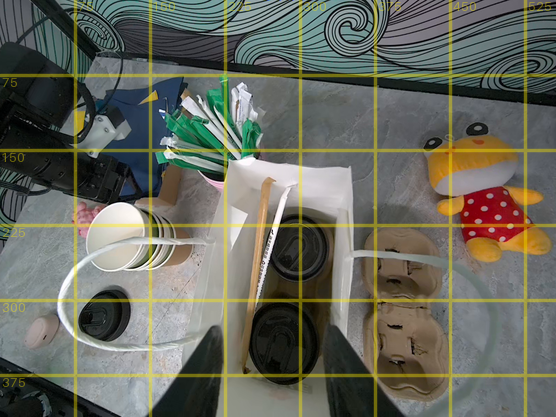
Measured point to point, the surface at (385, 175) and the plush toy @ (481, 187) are 0.142 m apart.
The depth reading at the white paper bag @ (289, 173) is 0.216 m.
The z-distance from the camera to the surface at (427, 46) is 0.454 m.
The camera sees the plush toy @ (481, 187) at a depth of 0.373 m.
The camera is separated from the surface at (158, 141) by 0.473 m.
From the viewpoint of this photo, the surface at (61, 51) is 0.609 m away.
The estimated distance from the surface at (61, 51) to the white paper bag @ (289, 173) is 0.799 m.
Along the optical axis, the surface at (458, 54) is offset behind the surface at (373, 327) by 0.110 m.
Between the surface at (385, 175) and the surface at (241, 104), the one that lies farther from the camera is the surface at (385, 175).
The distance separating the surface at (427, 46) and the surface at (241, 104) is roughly 0.406 m.
